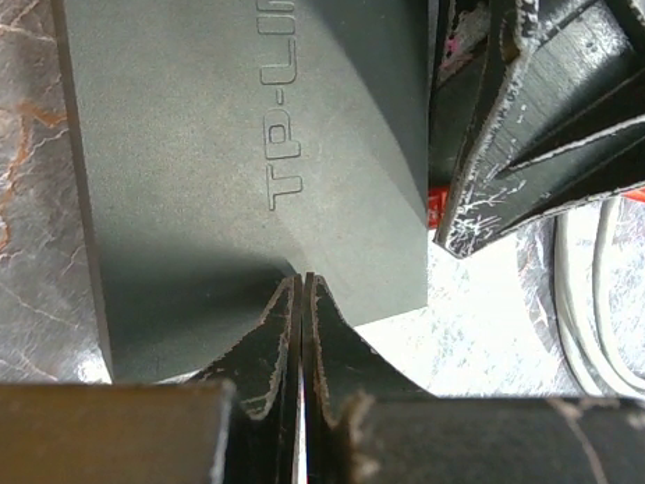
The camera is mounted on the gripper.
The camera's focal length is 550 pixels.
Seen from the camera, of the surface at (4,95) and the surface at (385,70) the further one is the surface at (385,70).
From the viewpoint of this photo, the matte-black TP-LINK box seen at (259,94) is 13.7 cm away.
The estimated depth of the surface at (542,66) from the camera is 11.9 cm.
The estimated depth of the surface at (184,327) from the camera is 14.0 cm.
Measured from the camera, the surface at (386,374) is 8.7 cm away.
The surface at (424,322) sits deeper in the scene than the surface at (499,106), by 9.3 cm.
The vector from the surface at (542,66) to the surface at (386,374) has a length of 7.7 cm.
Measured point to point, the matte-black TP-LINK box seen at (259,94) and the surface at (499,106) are 5.8 cm apart.
